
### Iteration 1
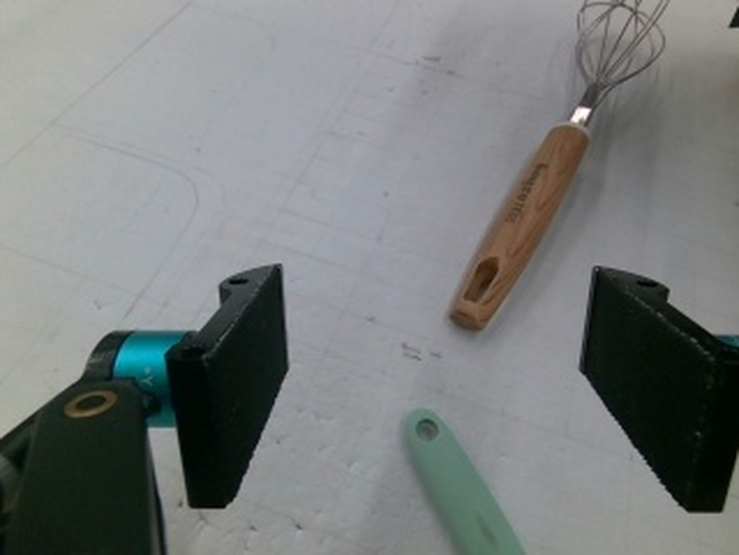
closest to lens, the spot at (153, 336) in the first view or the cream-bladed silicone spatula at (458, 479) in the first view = spot at (153, 336) in the first view

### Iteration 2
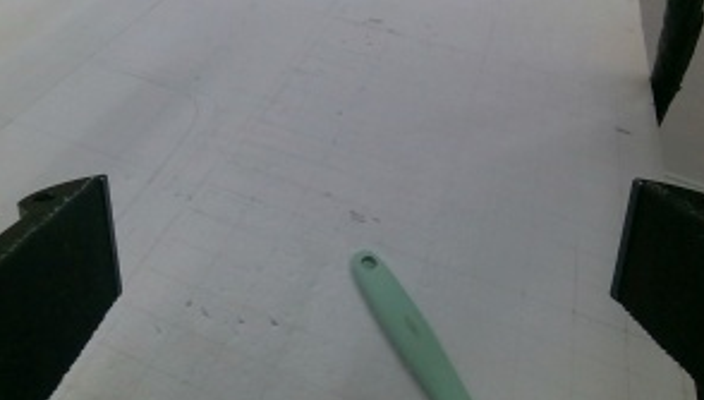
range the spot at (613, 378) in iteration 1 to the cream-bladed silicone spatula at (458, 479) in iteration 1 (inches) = 3
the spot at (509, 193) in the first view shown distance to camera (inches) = 10

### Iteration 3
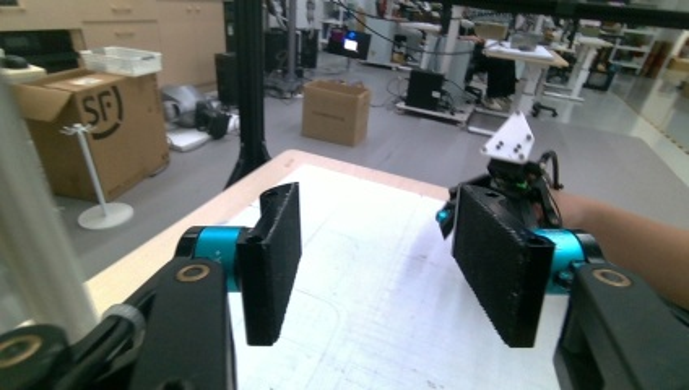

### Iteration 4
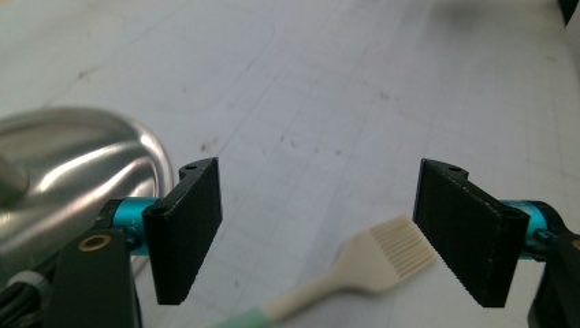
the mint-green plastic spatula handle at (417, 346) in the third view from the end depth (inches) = 9
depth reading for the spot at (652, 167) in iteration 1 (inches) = 11
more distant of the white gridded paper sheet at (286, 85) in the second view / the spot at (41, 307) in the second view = white gridded paper sheet at (286, 85) in the second view
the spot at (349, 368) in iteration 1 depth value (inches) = 8
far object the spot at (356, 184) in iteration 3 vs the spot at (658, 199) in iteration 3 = spot at (658, 199) in iteration 3
